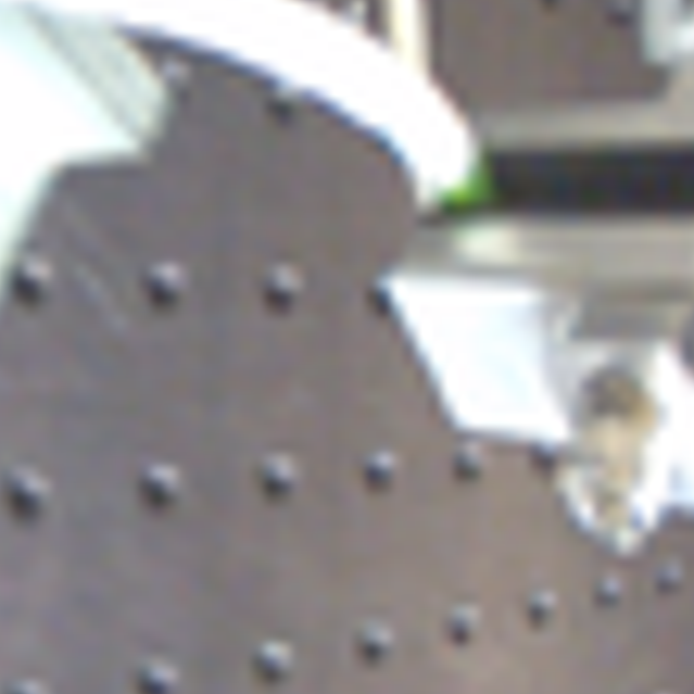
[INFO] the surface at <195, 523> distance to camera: 9 inches
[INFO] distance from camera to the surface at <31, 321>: 8 inches
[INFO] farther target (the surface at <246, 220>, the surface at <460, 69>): the surface at <460, 69>
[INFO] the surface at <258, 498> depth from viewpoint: 9 inches
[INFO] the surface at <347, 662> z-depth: 10 inches
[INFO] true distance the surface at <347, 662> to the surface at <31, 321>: 3 inches
